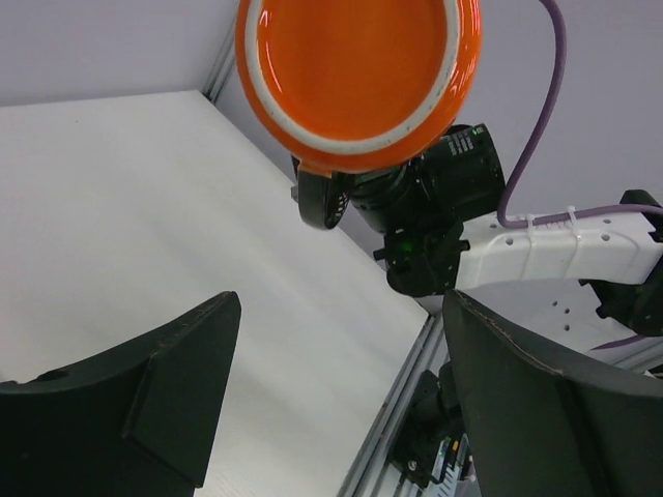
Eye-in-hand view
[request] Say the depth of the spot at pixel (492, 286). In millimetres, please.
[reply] 833 millimetres
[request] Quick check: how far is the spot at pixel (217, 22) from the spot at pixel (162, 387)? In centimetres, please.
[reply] 87.1 centimetres
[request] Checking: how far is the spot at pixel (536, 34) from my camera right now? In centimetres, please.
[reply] 62.2 centimetres
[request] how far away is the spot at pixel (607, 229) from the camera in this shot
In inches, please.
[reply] 14.2 inches
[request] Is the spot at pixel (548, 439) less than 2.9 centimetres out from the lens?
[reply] no
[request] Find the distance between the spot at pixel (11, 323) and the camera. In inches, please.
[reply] 16.3 inches
